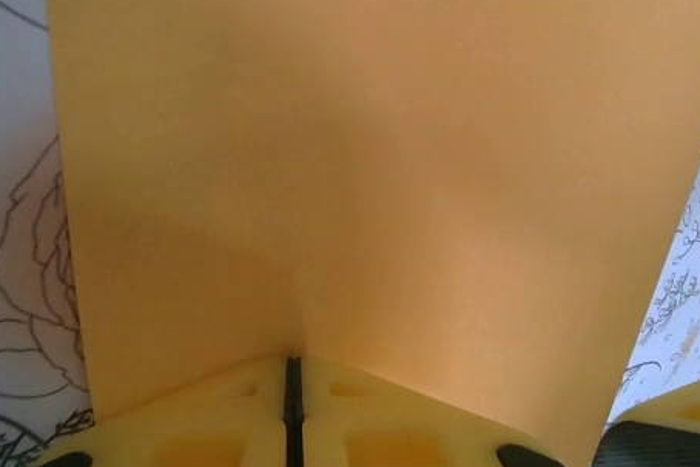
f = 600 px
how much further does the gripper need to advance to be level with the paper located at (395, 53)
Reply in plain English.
Depth-wise, along the approach, the paper located at (395, 53) lies in front of the fingers by 0.7 cm.
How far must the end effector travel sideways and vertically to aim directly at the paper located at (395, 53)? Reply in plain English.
Before approaching the paper located at (395, 53), the arm must first move 1.3 cm to the right and 5.1 cm up.
